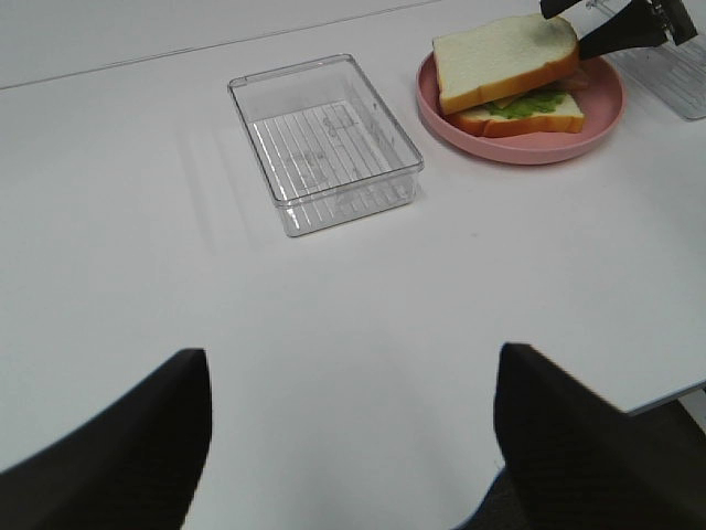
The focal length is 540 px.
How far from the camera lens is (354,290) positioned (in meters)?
0.44

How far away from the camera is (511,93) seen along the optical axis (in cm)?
53.5

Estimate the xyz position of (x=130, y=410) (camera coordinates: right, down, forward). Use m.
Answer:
(-0.036, 0.028, 0.090)

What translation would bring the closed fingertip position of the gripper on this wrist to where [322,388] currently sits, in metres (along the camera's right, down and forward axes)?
(-0.020, 0.072, 0.262)

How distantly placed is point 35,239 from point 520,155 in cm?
44.1

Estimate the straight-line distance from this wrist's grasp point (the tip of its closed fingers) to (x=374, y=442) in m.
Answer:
0.26

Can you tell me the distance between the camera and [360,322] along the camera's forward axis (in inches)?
16.41

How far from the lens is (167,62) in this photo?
662mm

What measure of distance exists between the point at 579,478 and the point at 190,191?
47.8cm

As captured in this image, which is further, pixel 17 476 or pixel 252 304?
pixel 252 304

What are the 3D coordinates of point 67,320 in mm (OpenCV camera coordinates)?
(-219, 62, 424)

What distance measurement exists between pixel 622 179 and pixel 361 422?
1.109 feet

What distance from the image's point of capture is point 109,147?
22.02 inches

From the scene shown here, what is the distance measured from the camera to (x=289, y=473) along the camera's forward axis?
34.6 cm

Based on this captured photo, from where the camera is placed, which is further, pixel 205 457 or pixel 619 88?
pixel 619 88

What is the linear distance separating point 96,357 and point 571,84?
509mm

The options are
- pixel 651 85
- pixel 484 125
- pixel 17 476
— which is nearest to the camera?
pixel 17 476

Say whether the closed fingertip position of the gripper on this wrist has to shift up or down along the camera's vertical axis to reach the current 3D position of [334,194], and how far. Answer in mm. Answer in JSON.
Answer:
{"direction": "up", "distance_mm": 70}

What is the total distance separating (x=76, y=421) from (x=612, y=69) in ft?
1.90

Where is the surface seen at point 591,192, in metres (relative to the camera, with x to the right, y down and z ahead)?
(0.221, -0.044, 0.502)

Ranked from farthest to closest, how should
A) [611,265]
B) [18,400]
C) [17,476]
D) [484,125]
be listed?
[484,125]
[611,265]
[18,400]
[17,476]

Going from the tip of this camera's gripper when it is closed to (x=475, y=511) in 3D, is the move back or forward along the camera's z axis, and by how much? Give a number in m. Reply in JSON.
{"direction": "forward", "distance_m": 0.208}

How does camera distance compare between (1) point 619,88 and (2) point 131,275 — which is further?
(1) point 619,88

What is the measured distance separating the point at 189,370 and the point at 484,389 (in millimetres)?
311

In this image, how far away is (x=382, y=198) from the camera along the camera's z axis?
1.570ft

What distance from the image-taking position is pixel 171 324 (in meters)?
0.42

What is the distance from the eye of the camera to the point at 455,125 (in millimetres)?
554
